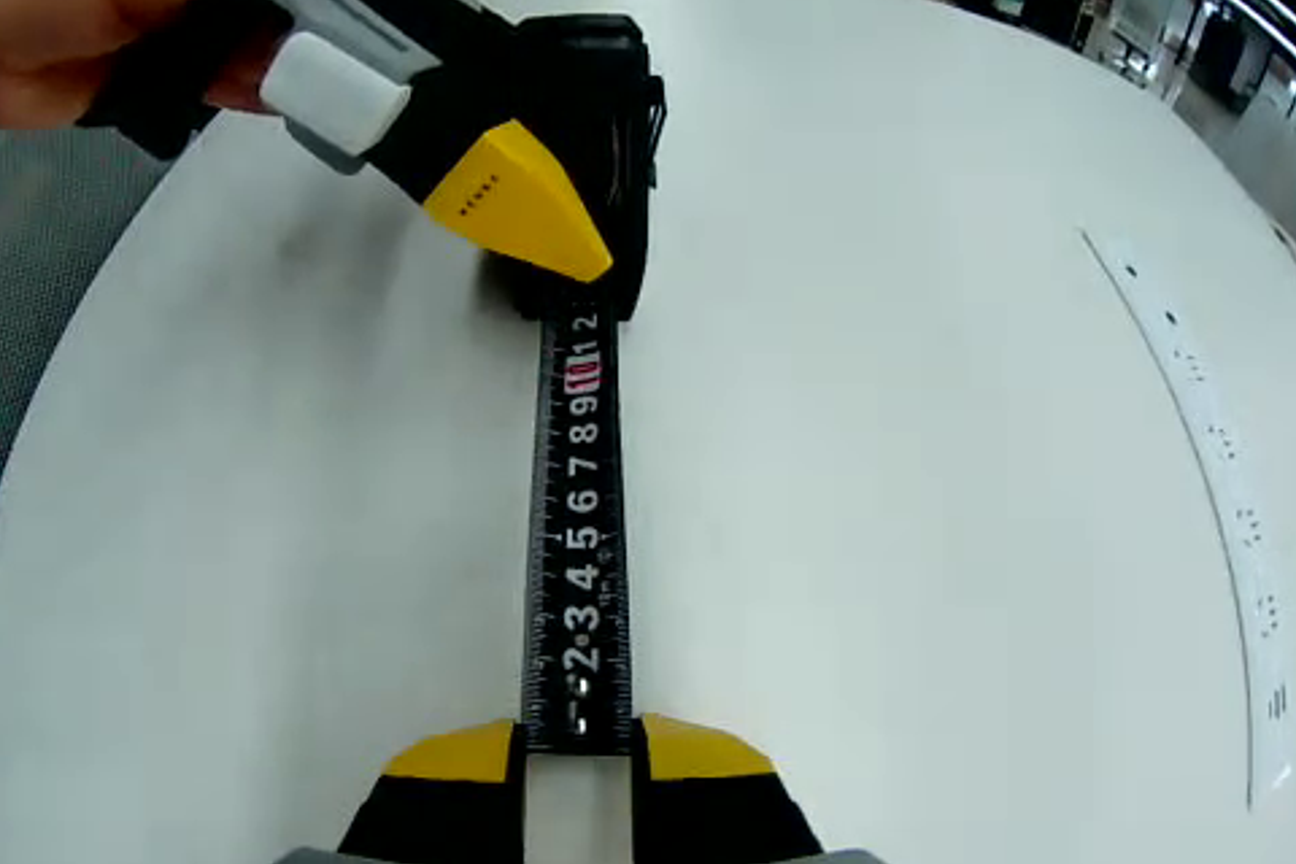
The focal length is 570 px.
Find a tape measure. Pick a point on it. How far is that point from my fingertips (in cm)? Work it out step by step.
Where the fingertips would meet: at (602, 710), depth ≈ 12.5 cm
Tape measure: at (579, 700), depth ≈ 11.2 cm
Ahead = object depth - fingertip depth = 11.2 - 12.5 = -1.3 cm
Right of the fingertips ≈ -0.5 cm
Down from the fingertips ≈ -0.9 cm
Straight-line distance = √(ahead² + right² + down²) = √((-1.3)² + (-0.5)² + (-0.9)²) = 1.7 cm
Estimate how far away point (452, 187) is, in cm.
12.1
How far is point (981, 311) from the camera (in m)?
0.179
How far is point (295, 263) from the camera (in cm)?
21.6
